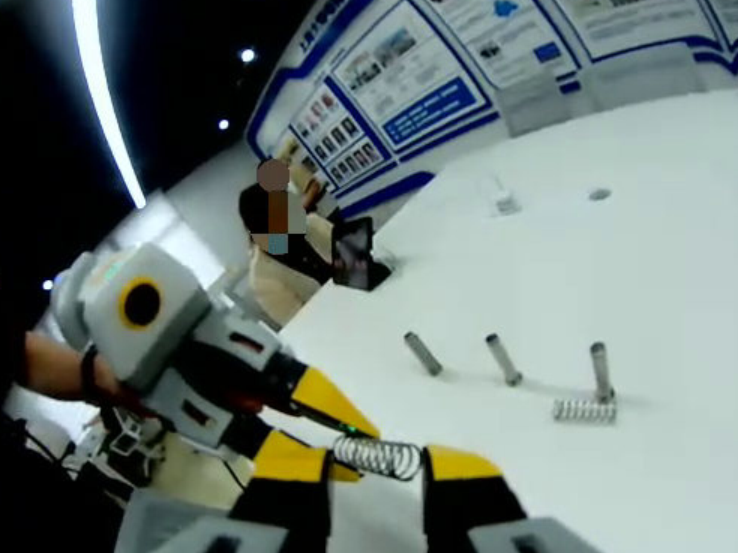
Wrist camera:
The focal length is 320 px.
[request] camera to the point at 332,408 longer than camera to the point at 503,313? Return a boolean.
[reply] False
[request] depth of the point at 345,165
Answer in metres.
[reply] Roughly 3.42 metres.
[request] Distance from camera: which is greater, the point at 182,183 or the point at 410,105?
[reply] The point at 182,183.
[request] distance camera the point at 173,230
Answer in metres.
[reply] Roughly 3.92 metres.
